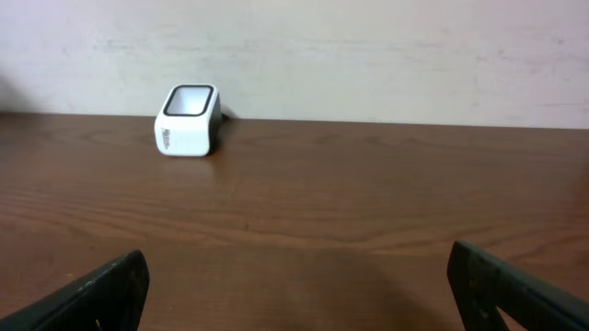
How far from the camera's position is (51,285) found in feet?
0.925

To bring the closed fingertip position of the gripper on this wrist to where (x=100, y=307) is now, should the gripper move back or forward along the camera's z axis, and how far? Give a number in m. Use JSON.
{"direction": "back", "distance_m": 0.023}

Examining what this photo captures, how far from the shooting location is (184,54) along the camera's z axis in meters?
0.560

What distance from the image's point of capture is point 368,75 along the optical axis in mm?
553

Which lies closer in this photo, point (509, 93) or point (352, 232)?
point (352, 232)

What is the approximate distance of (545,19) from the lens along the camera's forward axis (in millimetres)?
485

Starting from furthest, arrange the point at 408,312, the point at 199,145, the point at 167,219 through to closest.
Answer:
the point at 199,145
the point at 167,219
the point at 408,312

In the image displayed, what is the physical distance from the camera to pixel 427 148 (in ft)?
1.656

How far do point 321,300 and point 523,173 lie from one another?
0.376 metres

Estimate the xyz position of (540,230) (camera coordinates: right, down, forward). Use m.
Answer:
(0.283, 0.075, 0.336)

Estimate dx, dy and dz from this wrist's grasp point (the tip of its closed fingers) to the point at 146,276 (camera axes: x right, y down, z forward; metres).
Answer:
(-0.047, 0.001, 0.001)

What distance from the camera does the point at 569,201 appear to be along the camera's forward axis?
38.0 centimetres

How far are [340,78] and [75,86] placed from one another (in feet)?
1.776

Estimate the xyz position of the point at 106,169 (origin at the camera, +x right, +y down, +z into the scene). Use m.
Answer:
(-0.285, 0.008, 0.456)

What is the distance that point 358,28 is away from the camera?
0.514 metres

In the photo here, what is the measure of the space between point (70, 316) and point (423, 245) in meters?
0.324

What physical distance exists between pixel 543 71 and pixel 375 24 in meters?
0.314

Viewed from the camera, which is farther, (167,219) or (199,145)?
(199,145)

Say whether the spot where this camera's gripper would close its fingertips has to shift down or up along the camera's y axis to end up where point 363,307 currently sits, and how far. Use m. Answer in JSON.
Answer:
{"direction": "down", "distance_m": 0.091}

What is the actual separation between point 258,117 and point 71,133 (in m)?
0.358

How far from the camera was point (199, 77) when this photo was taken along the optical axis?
0.581 m

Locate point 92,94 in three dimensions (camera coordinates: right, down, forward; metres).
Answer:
(-0.417, -0.147, 0.619)

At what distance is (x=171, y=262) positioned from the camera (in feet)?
0.998

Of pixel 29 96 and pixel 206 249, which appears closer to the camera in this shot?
pixel 206 249

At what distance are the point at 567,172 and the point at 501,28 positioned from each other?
253 mm

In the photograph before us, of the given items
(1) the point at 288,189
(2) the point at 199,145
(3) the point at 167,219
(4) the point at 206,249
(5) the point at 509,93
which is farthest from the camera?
(5) the point at 509,93

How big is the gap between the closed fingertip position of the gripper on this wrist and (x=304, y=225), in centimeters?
25.7
